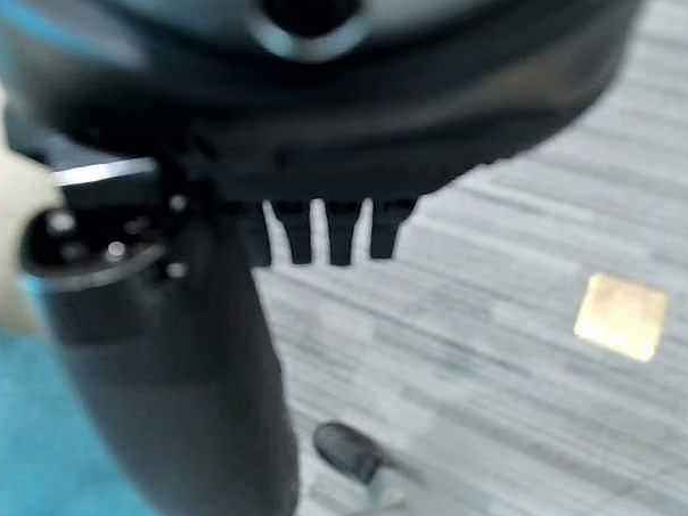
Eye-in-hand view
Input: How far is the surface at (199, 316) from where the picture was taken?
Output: The camera is 0.065 meters from the surface at (199, 316).
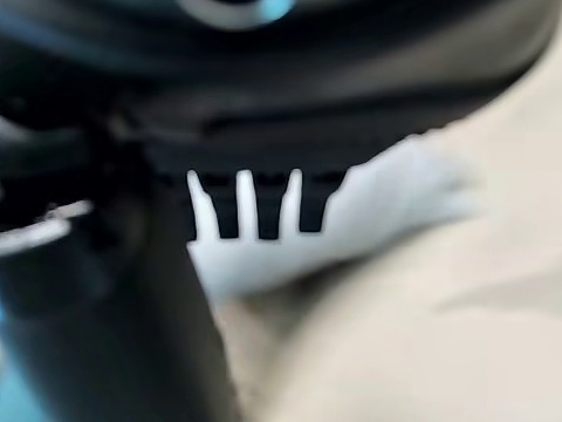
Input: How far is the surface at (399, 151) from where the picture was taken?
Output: The camera is 0.401 meters from the surface at (399, 151).
